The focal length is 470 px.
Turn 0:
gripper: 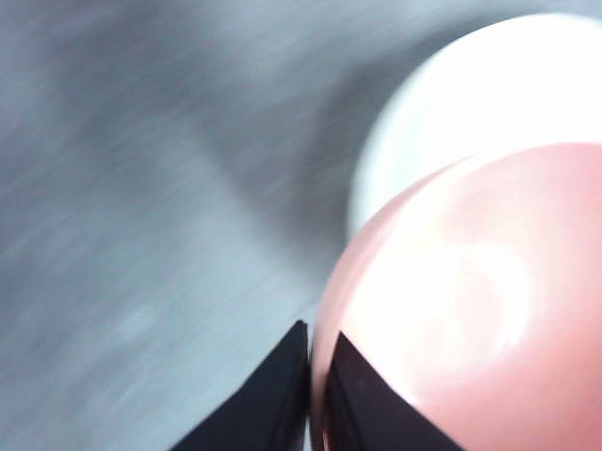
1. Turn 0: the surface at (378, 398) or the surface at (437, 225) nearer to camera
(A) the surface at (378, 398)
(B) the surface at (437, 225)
(A) the surface at (378, 398)
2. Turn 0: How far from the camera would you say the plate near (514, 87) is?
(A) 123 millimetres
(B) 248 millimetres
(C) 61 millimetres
(B) 248 millimetres
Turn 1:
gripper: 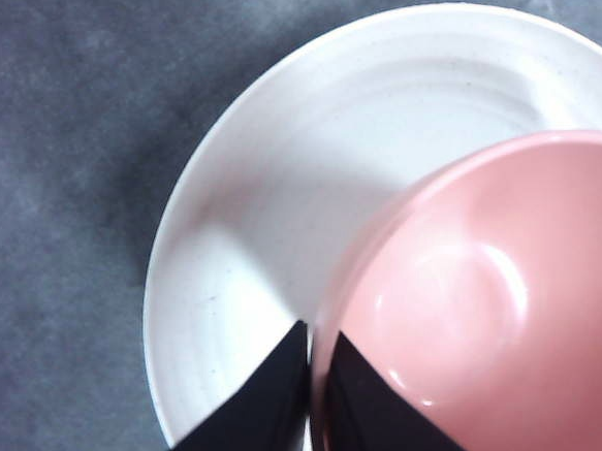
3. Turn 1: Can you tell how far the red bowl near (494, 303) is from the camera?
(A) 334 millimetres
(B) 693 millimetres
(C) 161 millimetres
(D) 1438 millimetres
(C) 161 millimetres
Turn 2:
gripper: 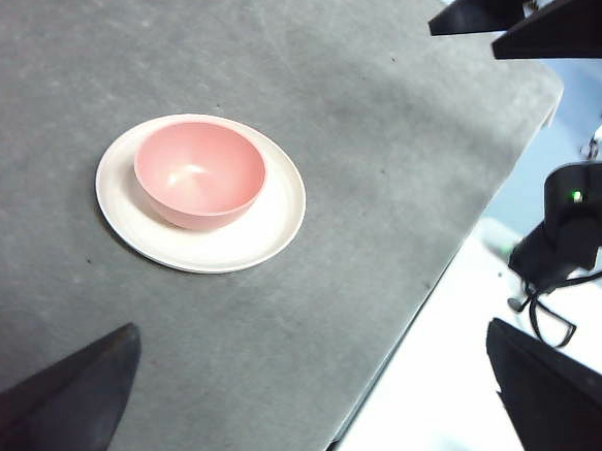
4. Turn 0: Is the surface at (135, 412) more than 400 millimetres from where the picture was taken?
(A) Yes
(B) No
(B) No
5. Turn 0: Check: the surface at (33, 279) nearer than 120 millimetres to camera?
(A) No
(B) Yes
(A) No
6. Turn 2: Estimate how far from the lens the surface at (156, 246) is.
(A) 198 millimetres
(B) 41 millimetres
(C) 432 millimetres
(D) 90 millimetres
(C) 432 millimetres
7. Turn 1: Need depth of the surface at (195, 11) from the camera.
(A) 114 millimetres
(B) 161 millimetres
(B) 161 millimetres
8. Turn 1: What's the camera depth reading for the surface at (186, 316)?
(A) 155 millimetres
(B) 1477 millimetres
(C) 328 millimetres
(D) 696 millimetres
(A) 155 millimetres
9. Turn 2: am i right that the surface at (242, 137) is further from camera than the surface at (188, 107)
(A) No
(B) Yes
(A) No
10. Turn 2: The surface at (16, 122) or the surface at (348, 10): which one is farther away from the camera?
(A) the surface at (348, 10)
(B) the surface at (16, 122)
(A) the surface at (348, 10)
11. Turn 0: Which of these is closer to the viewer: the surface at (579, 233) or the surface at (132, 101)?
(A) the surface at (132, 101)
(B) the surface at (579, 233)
(B) the surface at (579, 233)
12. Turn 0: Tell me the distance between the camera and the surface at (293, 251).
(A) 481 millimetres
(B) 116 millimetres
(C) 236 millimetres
(C) 236 millimetres
